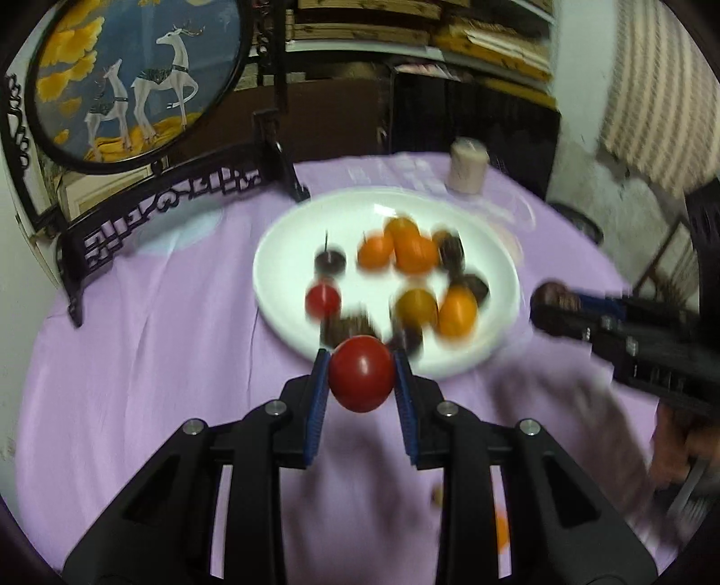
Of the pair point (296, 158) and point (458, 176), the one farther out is point (296, 158).
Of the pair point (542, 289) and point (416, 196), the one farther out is point (416, 196).
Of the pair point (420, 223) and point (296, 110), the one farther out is point (296, 110).
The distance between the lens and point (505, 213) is 0.397 metres.
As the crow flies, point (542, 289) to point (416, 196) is 0.228 metres.
